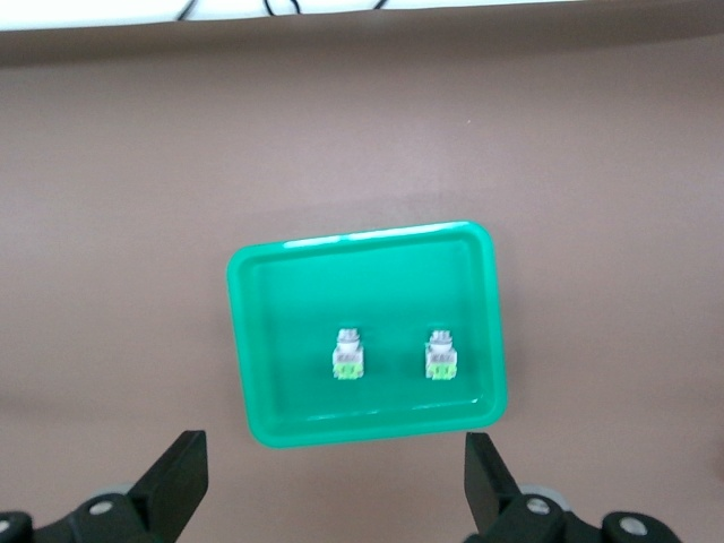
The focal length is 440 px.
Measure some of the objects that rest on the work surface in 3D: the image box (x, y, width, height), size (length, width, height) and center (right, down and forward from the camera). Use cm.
1. green plastic tray: [227, 222, 280, 225], [33.0, 26.4, 2.9], [0.9, 8.3, 56.3] cm

